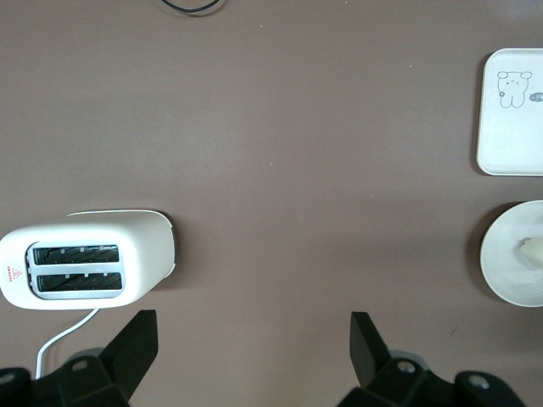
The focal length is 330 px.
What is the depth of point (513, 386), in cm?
64.8
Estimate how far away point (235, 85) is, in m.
0.600
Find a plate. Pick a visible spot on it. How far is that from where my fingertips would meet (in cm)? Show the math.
Where the fingertips would meet: pixel (253, 331), depth ≈ 16.4 cm
Plate: pixel (512, 275), depth ≈ 62.1 cm
Forward = object depth - fingertip depth = 62.1 - 16.4 = 45.7 cm
Right of the fingertips ≈ 46.4 cm
Down from the fingertips ≈ 6.9 cm
Distance = sqrt(forward^2 + right^2 + down^2) = sqrt(45.7^2 + 46.4^2 + 6.9^2) = 65.5 cm
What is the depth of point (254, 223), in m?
0.626
